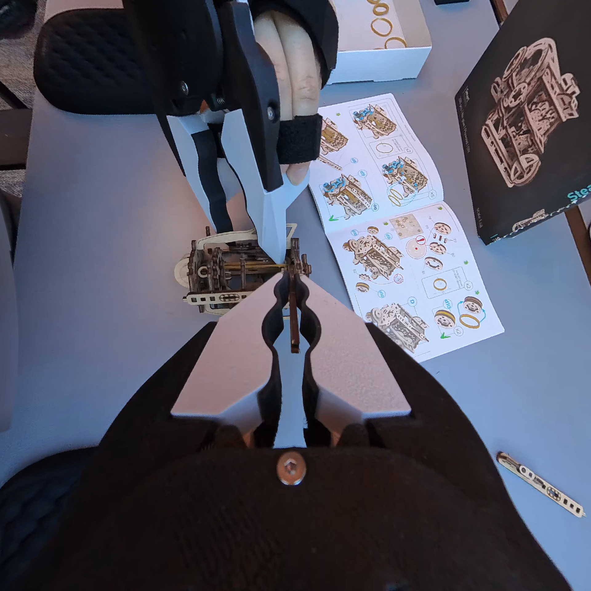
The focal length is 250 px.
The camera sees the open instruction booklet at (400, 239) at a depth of 259mm.
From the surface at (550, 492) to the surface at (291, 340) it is 278mm.
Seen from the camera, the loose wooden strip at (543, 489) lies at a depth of 216mm.
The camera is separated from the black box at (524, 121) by 216mm.
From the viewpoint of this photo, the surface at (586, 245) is 278mm away.
